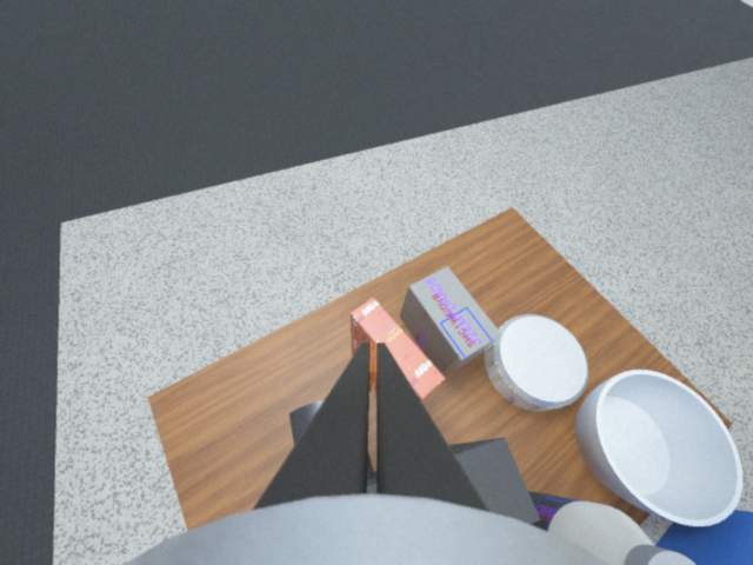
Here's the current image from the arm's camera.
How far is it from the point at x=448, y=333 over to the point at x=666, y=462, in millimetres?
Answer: 231
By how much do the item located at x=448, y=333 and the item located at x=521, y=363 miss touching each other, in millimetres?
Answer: 8
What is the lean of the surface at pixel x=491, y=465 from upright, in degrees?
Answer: 90
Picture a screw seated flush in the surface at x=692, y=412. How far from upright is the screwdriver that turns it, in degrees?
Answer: 82
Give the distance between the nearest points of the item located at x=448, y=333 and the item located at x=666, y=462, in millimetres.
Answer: 92
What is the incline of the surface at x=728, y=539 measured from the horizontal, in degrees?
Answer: 90
